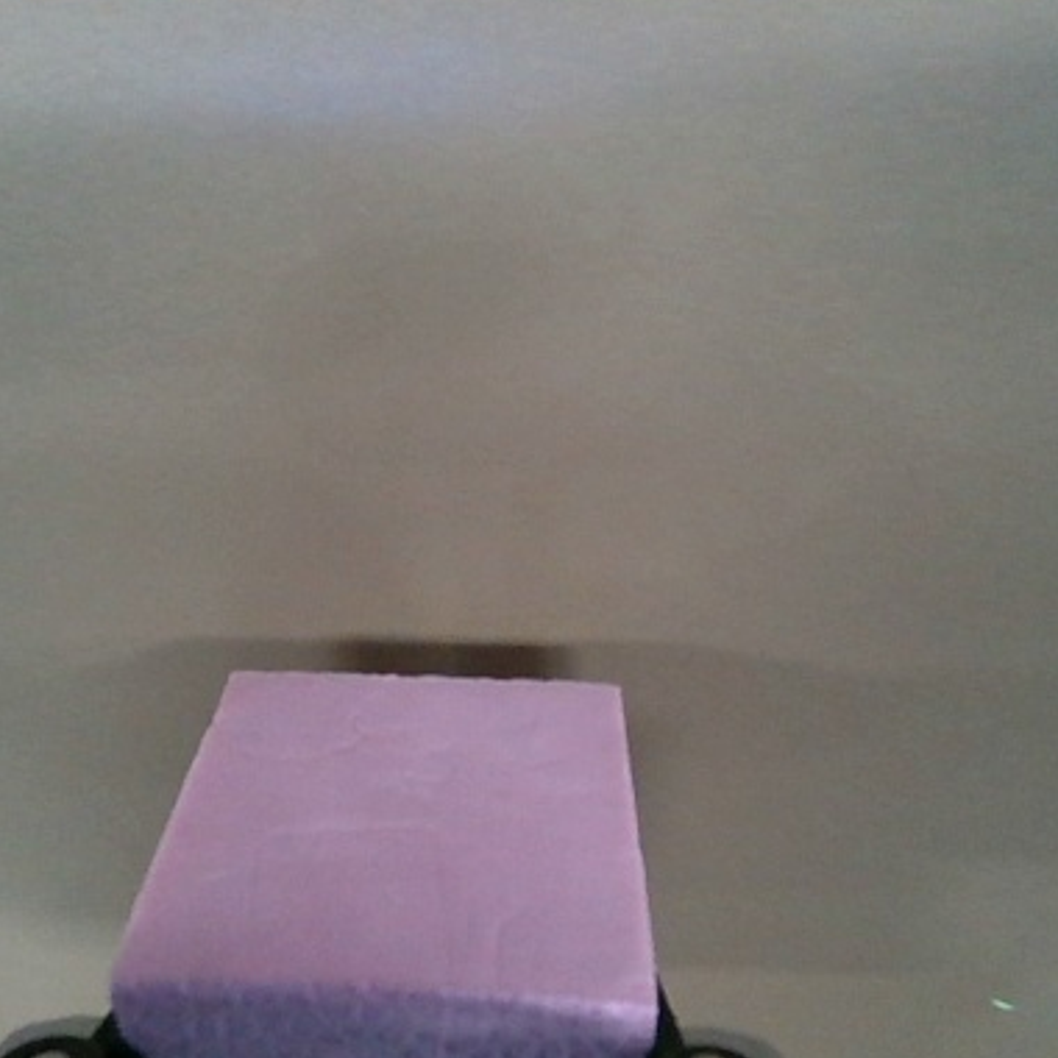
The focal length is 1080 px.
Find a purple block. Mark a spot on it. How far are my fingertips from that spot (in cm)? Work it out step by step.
Where the fingertips would meet: at (408, 1001), depth ≈ 16.4 cm
Purple block: at (385, 973), depth ≈ 11.1 cm
Ahead = object depth − fingertip depth = 11.1 − 16.4 = -5.3 cm
Right of the fingertips ≈ 0.1 cm
Down from the fingertips ≈ -2.3 cm
Distance = √(ahead² + right² + down²) = √((-5.3)² + 0.1² + (-2.3)²) = 5.8 cm
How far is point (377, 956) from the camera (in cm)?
11.3
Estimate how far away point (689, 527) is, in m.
0.17
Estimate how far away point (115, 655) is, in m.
0.18
